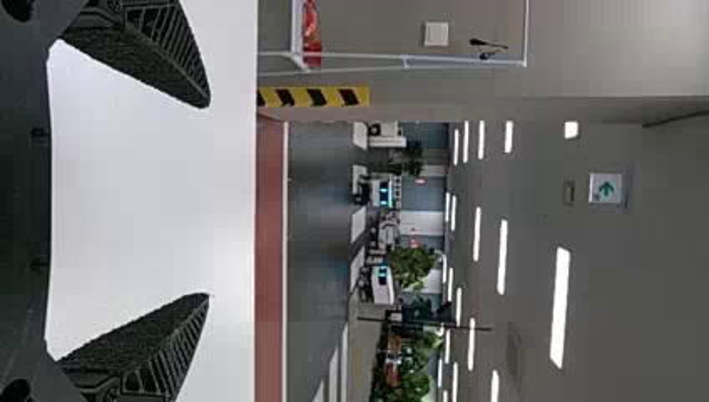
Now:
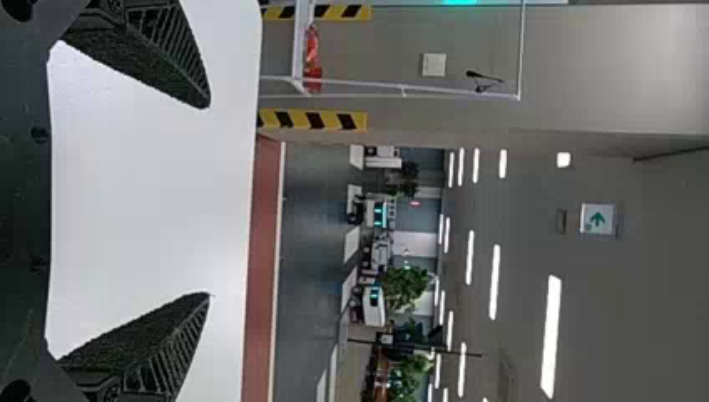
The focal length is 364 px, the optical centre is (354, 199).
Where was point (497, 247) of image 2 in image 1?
[504, 221]
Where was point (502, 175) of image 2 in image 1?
[508, 149]
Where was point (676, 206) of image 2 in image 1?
[688, 171]
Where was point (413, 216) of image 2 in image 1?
[419, 196]
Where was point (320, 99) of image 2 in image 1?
[320, 75]
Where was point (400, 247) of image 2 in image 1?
[407, 226]
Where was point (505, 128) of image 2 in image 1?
[511, 96]
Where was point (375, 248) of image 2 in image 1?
[382, 228]
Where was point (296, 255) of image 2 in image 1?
[304, 236]
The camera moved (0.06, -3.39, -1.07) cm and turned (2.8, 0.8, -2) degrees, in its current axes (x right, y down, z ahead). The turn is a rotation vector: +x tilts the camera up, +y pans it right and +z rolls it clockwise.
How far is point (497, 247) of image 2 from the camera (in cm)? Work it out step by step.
Same point in image 1: (504, 221)
Lens distortion: small
Without the rotation = (504, 221) rotated by (-2.8, -0.8, 2) degrees = (498, 244)
Disparity in y = 244 - 247 = -3 px, too small to triangulate
Depth by eye: about 620.8 cm
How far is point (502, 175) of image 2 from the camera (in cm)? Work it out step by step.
Same point in image 1: (508, 149)
Lens distortion: small
Without the rotation = (508, 149) rotated by (-2.8, -0.8, 2) degrees = (503, 172)
Disparity in y = 172 - 175 = -3 px, too small to triangulate
Depth by eye: about 618.2 cm
